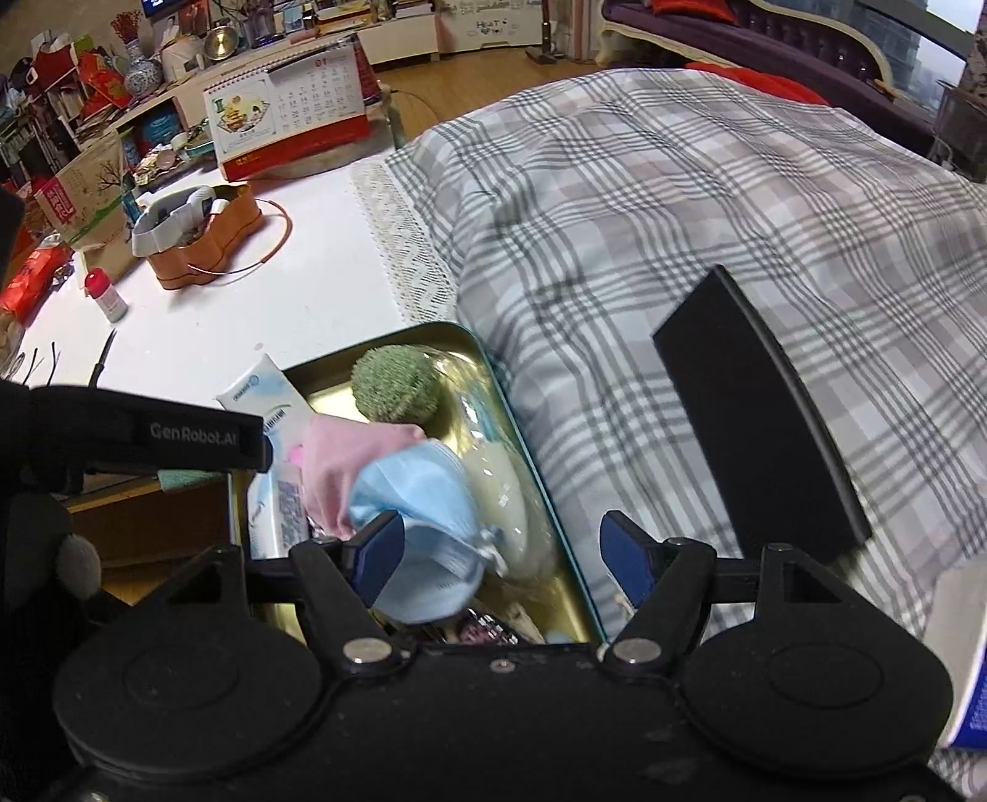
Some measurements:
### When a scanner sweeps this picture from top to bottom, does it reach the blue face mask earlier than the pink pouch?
no

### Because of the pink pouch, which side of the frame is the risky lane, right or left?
left

